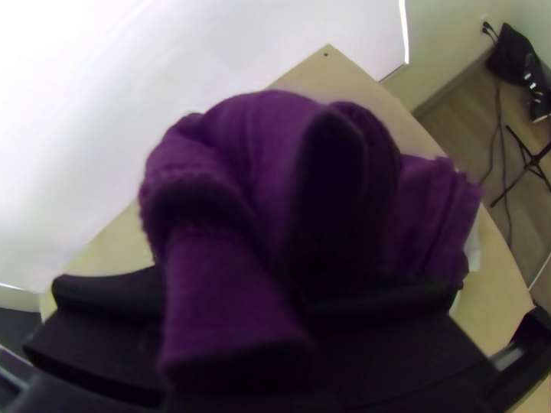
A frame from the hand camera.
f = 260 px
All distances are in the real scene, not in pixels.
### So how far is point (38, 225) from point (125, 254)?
approximately 39.7 cm

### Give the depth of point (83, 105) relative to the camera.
approximately 36.4 cm

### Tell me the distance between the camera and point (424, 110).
approximately 102.5 cm

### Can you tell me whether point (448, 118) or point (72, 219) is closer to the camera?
point (72, 219)

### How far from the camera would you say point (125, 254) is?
approximately 45.7 cm

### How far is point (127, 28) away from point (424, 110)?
approximately 119.7 cm

